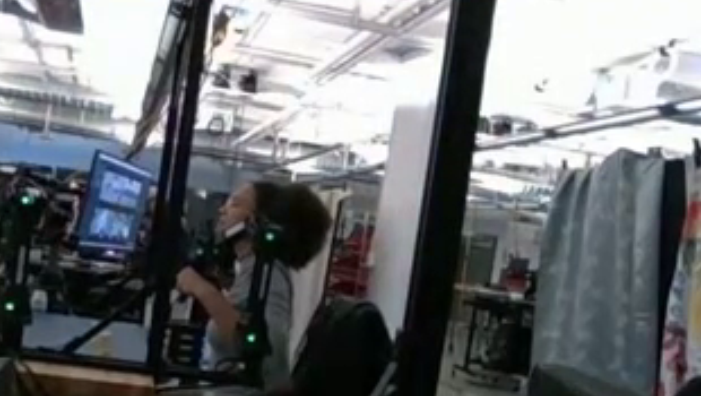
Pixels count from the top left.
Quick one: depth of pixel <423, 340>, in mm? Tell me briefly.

The distance from the camera to pixel <423, 340> is 745 mm.

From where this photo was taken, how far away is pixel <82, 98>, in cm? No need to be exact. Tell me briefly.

The distance from the camera to pixel <82, 98> is 518 cm.

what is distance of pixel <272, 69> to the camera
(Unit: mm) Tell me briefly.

Pixel <272, 69> lies at roughly 5338 mm from the camera.

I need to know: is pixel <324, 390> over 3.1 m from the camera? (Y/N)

N

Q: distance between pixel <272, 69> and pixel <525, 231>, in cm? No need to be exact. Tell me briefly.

Pixel <525, 231> lies at a distance from pixel <272, 69> of about 215 cm.

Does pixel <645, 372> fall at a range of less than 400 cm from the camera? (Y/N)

Y

